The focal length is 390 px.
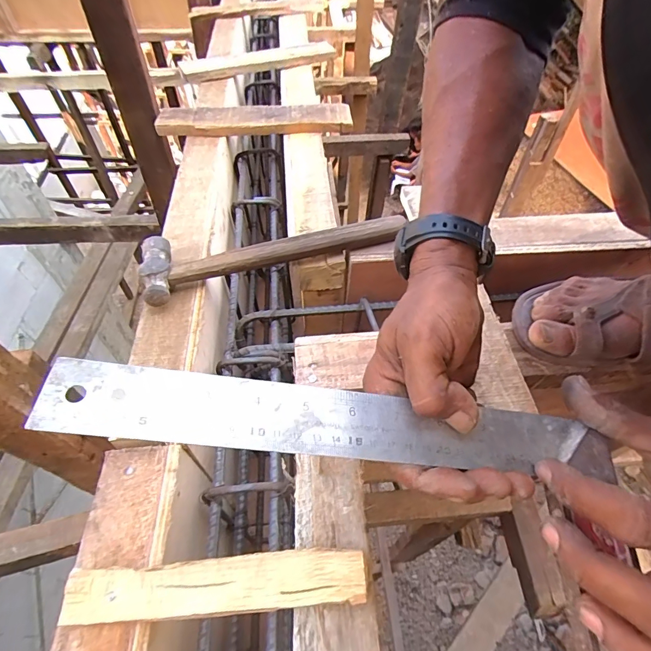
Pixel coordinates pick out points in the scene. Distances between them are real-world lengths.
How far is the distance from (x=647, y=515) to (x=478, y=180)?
20.3 centimetres

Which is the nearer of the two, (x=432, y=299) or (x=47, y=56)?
(x=432, y=299)

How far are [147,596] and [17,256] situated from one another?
2640mm

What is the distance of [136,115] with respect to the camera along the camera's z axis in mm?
796

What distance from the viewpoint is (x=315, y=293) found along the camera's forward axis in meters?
0.517

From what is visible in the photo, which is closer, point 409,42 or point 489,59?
point 489,59

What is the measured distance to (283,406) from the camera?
0.203 meters

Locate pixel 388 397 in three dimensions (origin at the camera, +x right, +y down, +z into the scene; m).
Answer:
(0.035, 0.040, 0.219)

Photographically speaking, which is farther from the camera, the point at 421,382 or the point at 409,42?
the point at 409,42

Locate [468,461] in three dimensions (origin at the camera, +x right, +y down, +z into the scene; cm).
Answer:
(7.6, 7.3, 21.0)

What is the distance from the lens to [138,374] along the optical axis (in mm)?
195

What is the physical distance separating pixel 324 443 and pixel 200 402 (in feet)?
0.212

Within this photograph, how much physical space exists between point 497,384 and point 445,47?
27.1cm

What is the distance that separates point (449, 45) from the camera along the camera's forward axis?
0.886 ft

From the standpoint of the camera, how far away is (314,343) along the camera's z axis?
1.335 ft

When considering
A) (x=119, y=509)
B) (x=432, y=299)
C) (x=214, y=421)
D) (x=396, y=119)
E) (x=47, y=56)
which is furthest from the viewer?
(x=47, y=56)

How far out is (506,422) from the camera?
22.5cm

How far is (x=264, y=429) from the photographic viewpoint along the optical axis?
194mm

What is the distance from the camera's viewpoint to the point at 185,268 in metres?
0.439

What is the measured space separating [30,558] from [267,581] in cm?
53.8

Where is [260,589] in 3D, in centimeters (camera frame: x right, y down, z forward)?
(-4.4, 17.9, 26.7)

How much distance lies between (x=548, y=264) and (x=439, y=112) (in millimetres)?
317

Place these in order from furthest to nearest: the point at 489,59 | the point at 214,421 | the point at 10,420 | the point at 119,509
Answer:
1. the point at 10,420
2. the point at 119,509
3. the point at 489,59
4. the point at 214,421
